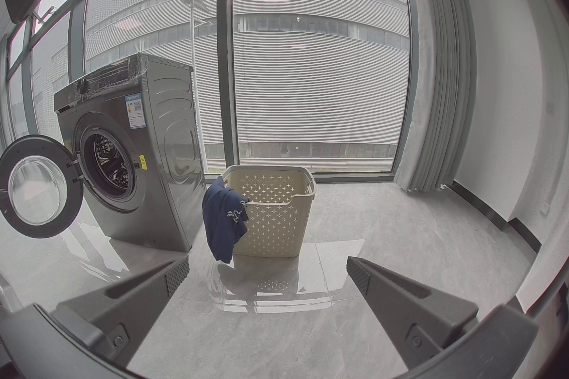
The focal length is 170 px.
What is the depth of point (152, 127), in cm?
48.0
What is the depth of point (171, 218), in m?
0.621
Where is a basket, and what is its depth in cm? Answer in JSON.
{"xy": [273, 211], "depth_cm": 59.4}
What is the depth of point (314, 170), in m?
1.391
